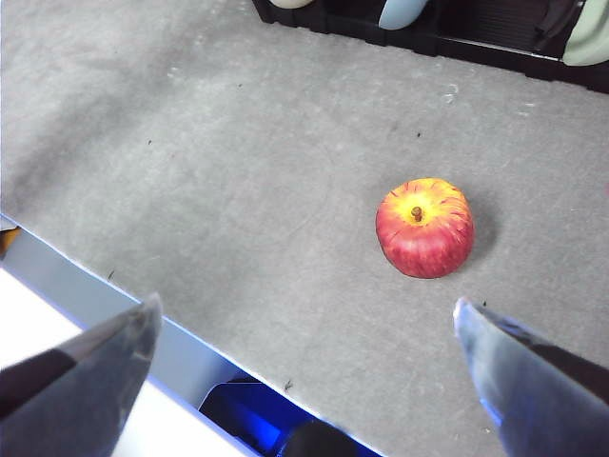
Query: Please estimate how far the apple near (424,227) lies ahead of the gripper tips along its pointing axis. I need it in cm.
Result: around 16 centimetres
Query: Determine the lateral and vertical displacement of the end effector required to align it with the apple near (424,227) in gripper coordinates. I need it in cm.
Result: 8 centimetres right / 4 centimetres down
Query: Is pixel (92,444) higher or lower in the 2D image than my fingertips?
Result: lower
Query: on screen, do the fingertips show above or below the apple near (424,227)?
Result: below
